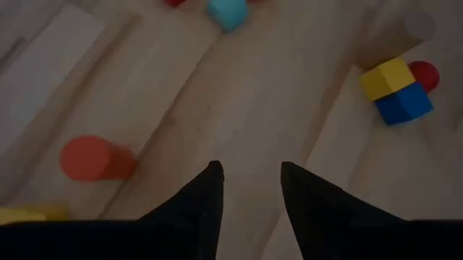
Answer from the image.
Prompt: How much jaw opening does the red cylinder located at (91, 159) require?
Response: About 0.03 m

